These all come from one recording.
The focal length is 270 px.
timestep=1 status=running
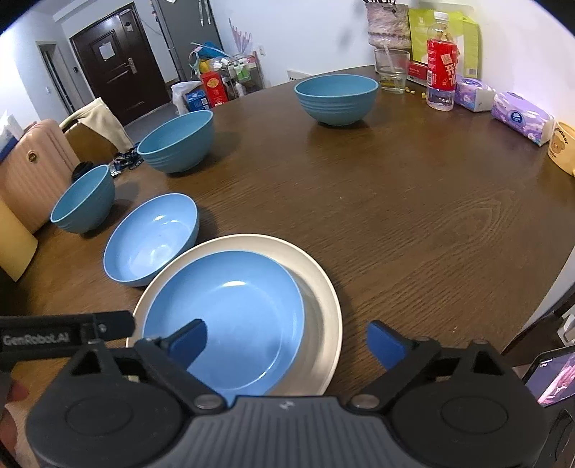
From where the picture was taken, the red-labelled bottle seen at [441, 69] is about 362 millimetres away.
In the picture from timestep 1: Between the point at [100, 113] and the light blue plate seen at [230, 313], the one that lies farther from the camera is the point at [100, 113].
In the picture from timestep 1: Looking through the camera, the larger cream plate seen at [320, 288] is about 221 millimetres away.
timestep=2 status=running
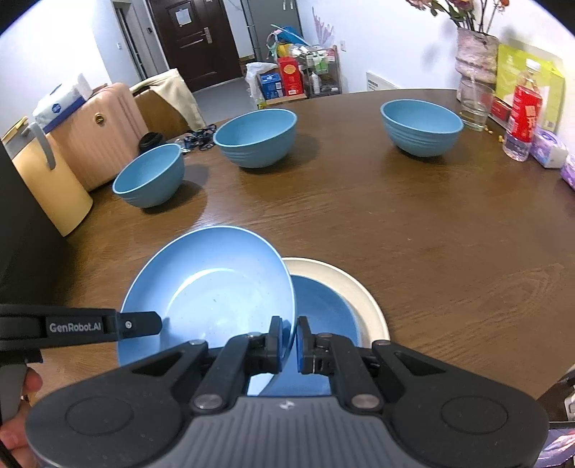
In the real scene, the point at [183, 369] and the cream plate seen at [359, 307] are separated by 210 millimetres, point to point.
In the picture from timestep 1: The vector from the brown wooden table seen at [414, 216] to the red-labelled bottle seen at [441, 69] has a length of 375 millimetres.
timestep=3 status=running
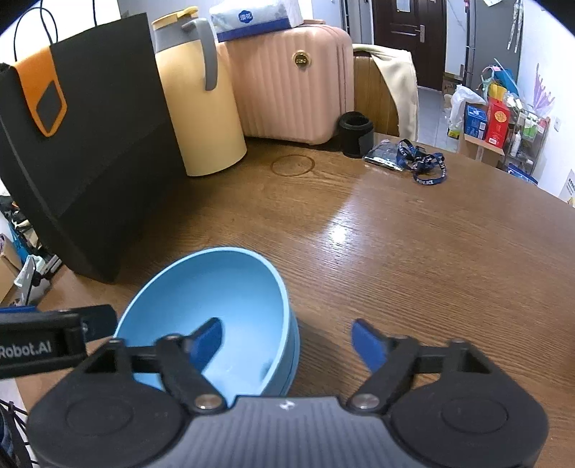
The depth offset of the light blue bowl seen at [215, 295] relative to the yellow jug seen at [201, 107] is -172 millimetres.
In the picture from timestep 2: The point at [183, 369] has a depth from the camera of 68 millimetres.
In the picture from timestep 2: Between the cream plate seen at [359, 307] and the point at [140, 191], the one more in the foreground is the cream plate seen at [359, 307].
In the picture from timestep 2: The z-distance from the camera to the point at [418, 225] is 325 millimetres.
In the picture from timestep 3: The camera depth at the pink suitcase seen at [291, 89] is 406 millimetres.
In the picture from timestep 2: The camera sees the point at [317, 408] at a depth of 54 millimetres.
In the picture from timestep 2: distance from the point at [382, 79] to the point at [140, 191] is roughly 1395 millimetres
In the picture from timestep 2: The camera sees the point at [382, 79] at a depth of 1159 millimetres.
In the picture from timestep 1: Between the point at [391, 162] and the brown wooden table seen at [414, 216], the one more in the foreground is the brown wooden table seen at [414, 216].
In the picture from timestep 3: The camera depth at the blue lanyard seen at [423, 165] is 402 millimetres.
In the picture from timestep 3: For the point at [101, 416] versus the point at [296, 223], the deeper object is the point at [296, 223].
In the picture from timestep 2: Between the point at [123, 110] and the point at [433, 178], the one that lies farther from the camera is the point at [123, 110].
